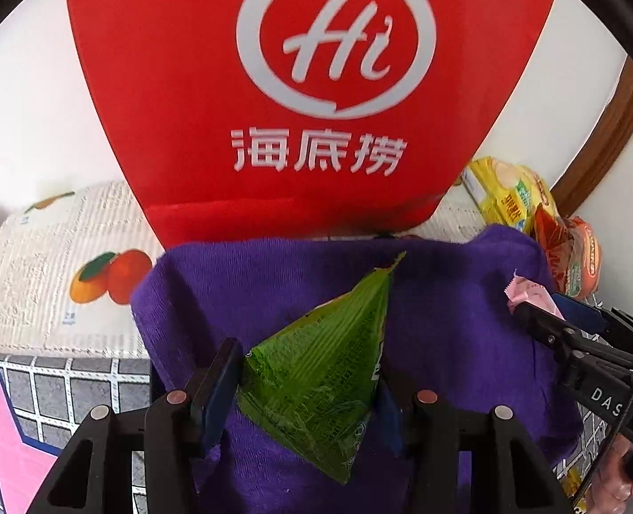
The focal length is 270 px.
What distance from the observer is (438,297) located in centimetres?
19.5

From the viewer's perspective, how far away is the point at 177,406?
63 millimetres

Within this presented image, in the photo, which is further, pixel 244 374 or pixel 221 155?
pixel 221 155

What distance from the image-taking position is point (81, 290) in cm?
15.9

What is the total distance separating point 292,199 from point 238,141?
0.178 ft

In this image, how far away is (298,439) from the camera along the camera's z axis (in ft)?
0.271

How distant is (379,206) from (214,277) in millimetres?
119

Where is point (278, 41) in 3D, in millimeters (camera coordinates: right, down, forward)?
(-13, -86, 82)

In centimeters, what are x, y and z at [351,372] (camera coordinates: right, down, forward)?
(1.2, 3.8, 8.5)

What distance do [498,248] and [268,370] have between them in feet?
0.723

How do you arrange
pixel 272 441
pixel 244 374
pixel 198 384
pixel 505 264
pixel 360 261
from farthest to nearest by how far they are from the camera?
pixel 505 264 → pixel 360 261 → pixel 272 441 → pixel 244 374 → pixel 198 384

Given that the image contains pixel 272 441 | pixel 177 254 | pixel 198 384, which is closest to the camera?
pixel 198 384

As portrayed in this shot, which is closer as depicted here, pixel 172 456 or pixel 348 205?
pixel 172 456

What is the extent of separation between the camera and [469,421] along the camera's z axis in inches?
2.45

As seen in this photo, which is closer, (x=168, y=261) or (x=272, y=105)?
(x=272, y=105)

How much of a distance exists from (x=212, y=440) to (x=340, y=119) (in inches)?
5.55

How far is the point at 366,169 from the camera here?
0.154 metres

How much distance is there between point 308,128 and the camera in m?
0.124

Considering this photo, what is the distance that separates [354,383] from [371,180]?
121 millimetres

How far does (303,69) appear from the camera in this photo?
95mm

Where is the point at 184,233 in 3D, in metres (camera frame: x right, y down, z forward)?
(-0.091, -0.018, 0.173)

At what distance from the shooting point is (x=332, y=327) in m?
0.090

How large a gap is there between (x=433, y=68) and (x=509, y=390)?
0.238 m
